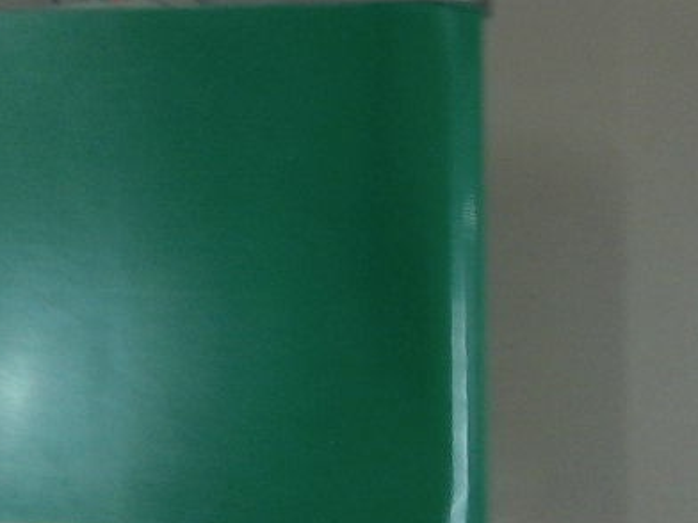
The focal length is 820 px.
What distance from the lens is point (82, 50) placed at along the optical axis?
0.248m

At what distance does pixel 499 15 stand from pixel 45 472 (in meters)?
0.213

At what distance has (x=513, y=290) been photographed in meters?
0.293

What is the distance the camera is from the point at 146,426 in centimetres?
25.1

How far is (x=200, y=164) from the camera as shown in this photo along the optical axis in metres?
0.244

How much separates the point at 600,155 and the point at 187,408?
0.163 meters

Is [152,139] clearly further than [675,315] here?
No

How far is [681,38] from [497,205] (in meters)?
0.086

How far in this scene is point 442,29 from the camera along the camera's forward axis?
8.95 inches

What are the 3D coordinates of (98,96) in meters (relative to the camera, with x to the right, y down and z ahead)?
(-0.074, -0.049, 0.249)

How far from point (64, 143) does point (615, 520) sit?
0.733 feet

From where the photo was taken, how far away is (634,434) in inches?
11.29

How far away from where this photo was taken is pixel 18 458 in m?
0.258

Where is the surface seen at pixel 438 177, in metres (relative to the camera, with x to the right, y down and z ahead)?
(0.025, -0.024, 0.231)

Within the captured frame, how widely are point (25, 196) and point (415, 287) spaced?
0.121 metres

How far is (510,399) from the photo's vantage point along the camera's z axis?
0.295m

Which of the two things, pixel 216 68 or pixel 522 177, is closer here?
pixel 216 68

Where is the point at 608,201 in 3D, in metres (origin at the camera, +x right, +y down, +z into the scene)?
(0.092, -0.021, 0.285)

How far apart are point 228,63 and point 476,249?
0.294 feet

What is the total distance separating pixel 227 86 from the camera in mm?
240

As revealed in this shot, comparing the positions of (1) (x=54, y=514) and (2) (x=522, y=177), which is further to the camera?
(2) (x=522, y=177)
